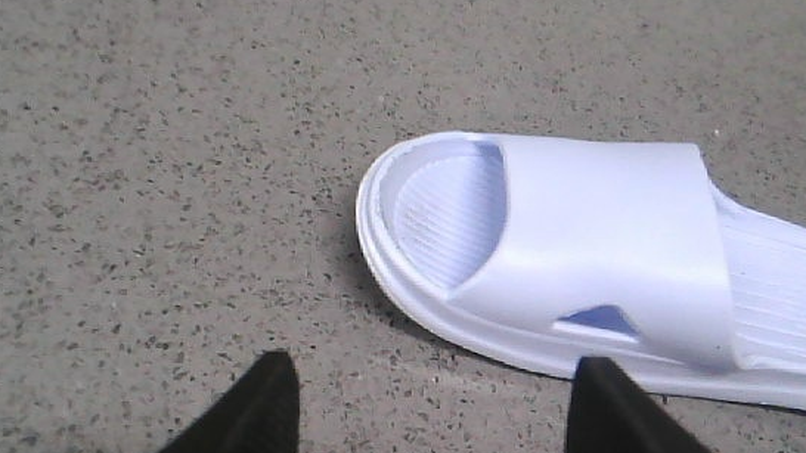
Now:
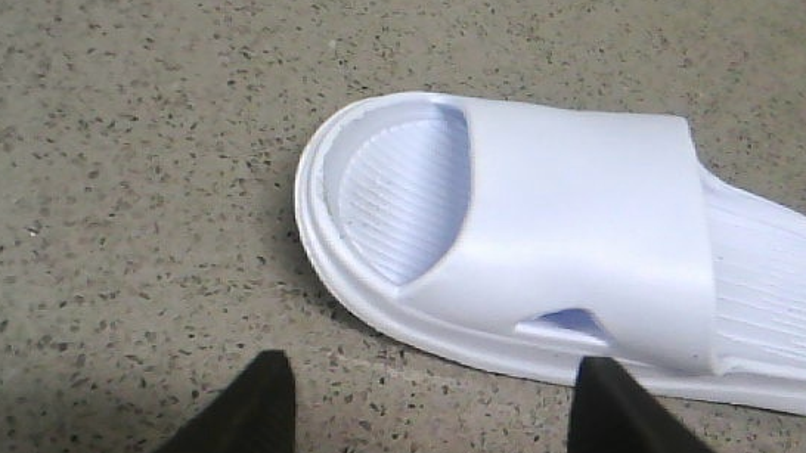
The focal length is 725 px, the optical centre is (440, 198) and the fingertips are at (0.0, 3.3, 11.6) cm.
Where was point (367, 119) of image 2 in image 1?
[415, 153]
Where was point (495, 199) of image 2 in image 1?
[528, 216]
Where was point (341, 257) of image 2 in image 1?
[398, 265]
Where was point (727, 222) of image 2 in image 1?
[746, 241]
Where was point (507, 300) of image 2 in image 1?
[543, 299]
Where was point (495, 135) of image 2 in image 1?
[527, 162]
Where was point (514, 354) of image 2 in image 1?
[553, 353]
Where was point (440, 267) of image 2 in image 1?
[483, 272]
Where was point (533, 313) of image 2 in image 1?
[568, 311]
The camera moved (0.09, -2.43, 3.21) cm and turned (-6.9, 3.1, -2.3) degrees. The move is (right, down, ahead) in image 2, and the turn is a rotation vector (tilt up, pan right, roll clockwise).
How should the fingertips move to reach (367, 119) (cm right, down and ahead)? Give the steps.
Match in image 1: (415, 153)
Lens distortion: small
With the camera's turn undone = (415, 153) rotated by (6.9, -3.1, 2.3) degrees = (379, 62)
Parallax in y = 62 − 119 = -57 px
Pixels from centre = 62 − 198 = -136 px
Depth = (focal length × move down − pixels from centre × move ahead) ÷ parallax = (725 × (-2.43) − (-136) × 3.21) ÷ (-57) = (-1761.75 − (-436.56)) ÷ (-57) = -1325.19 ÷ (-57) = 23.2 cm
Right of the camera = (x − centre x) × depth ÷ focal length = (367 − 440) × 23.2 ÷ 725 = -2.3 cm
Down from the camera = (y − centre y) × depth ÷ focal length = (119 − 198) × 23.2 ÷ 725 = -2.5 cm
Offset = (right, down, depth) − fingertips = (-2.3, -2.5, 23.2) − (0.0, 3.3, 11.6) = (-2.3, -5.8, 11.6) cm
Between the fingers? no
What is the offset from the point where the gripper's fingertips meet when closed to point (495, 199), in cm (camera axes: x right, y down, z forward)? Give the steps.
Match in image 1: (528, 216)
Lens distortion: small
With the camera's turn undone = (528, 216) rotated by (6.9, -3.1, 2.3) degrees = (490, 131)
Parallax in y = 131 − 199 = -68 px
Pixels from centre = 131 − 198 = -67 px
Depth = (focal length × move down − pixels from centre × move ahead) ÷ parallax = (725 × (-2.43) − (-67) × 3.21) ÷ (-68) = (-1761.75 − (-215.07)) ÷ (-68) = -1546.68 ÷ (-68) = 22.7 cm
Right of the camera = (x − centre x) × depth ÷ focal length = (495 − 440) × 22.7 ÷ 725 = 1.7 cm
Down from the camera = (y − centre y) × depth ÷ focal length = (199 − 198) × 22.7 ÷ 725 = 0.0 cm
Offset = (right, down, depth) − fingertips = (1.7, 0.0, 22.7) − (0.0, 3.3, 11.6) = (1.7, -3.3, 11.1) cm
Between the fingers? no
